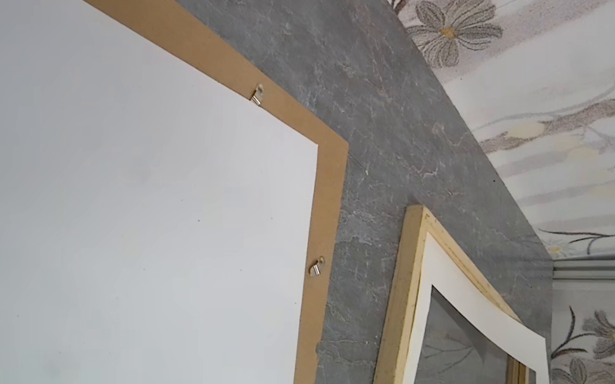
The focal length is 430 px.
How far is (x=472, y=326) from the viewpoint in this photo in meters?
0.556

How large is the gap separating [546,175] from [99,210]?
27.93 inches

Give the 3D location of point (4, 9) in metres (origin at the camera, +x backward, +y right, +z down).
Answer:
(-0.191, -0.147, -0.083)

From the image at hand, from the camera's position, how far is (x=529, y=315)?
72.1 cm

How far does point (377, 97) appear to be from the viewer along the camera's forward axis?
1.474 feet

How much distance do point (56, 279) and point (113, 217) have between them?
0.041 m

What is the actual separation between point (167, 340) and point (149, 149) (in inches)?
4.11

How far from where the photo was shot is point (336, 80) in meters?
0.397

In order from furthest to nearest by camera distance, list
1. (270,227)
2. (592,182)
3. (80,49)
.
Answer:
(592,182) > (270,227) > (80,49)

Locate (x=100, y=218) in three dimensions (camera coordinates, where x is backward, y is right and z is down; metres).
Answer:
(-0.214, -0.110, 0.013)

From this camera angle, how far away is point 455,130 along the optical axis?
0.591 metres

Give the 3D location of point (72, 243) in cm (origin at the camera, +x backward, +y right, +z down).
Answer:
(-20.2, -11.9, 2.4)

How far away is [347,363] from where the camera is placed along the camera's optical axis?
362 millimetres

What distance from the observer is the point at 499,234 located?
0.667 metres

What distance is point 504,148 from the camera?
697 mm

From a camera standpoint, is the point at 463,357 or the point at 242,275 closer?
the point at 242,275

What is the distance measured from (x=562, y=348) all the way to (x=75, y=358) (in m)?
0.916

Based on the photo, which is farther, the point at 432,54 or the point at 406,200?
the point at 432,54

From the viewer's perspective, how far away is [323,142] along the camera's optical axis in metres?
0.369

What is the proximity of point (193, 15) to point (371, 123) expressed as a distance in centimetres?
21.2

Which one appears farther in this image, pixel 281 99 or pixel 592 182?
pixel 592 182

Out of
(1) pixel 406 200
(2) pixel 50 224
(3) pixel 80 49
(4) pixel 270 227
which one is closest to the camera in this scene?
(2) pixel 50 224

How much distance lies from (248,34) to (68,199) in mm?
179
